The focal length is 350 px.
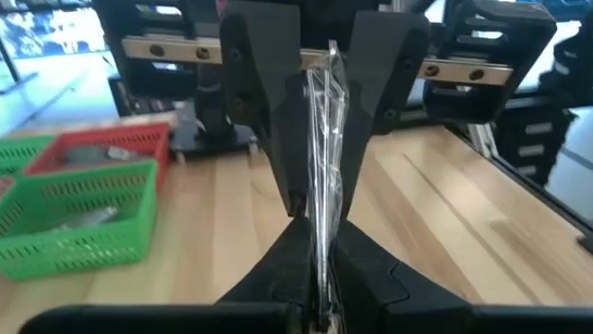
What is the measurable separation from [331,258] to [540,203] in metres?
0.401

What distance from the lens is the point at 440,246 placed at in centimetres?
34.3

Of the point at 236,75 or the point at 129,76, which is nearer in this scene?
the point at 236,75

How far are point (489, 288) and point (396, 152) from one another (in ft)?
0.789

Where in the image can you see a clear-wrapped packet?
(323, 203)

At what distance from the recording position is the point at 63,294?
0.311 metres

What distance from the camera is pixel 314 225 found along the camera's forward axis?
3.82 inches

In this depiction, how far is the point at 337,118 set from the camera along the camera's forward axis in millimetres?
114

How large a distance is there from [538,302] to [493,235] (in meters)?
0.081

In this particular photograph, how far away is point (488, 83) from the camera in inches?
6.00

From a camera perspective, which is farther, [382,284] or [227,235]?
[227,235]

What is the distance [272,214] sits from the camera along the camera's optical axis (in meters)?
0.397

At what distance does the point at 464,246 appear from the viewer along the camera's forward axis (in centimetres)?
34.2

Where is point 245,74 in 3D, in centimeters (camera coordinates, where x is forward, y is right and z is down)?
(12.9, -1.9, -3.4)

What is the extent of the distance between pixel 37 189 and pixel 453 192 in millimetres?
476

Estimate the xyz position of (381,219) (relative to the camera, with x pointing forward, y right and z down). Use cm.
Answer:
(38.3, 9.2, 5.6)

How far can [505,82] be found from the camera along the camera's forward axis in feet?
0.497

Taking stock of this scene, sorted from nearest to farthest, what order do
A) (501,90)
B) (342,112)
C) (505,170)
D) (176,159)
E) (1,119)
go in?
(342,112) → (501,90) → (505,170) → (176,159) → (1,119)
